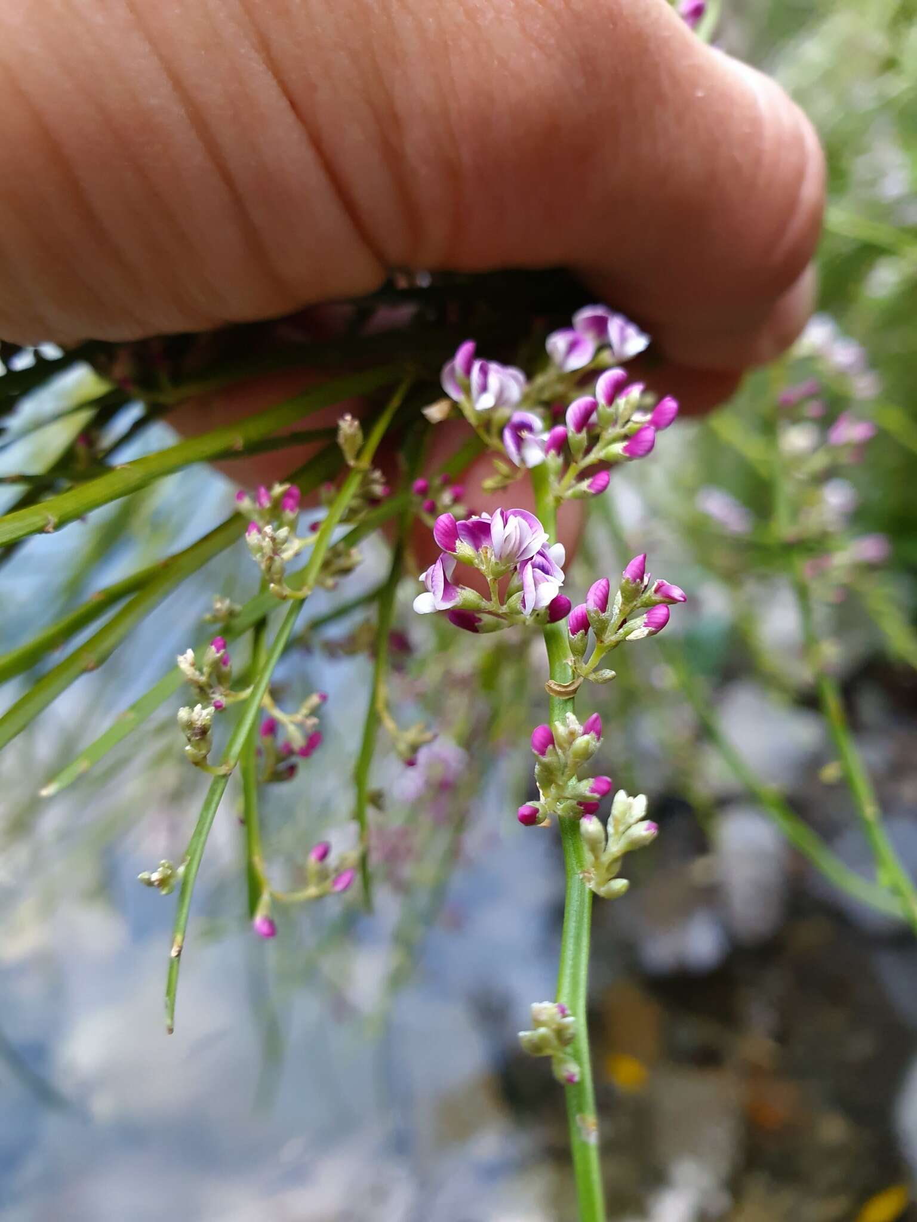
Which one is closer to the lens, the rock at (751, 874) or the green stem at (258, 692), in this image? Between the rock at (751, 874) and the green stem at (258, 692), the one closer to the camera is the green stem.
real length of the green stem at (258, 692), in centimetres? The span of the green stem at (258, 692) along its longest direction is 8.6 cm.
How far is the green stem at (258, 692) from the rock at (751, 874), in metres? The estimated distance from the rock at (751, 874) to the green stem at (258, 692) is 0.289 m.
